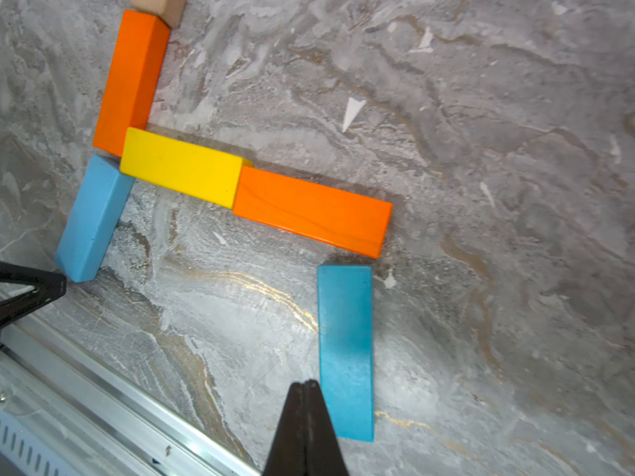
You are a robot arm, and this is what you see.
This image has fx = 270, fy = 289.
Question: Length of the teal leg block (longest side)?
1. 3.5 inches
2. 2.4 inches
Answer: 1. 3.5 inches

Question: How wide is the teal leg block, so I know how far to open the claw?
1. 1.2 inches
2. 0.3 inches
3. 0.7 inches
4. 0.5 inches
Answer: 1. 1.2 inches

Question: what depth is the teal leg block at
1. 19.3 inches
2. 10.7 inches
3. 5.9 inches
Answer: 3. 5.9 inches

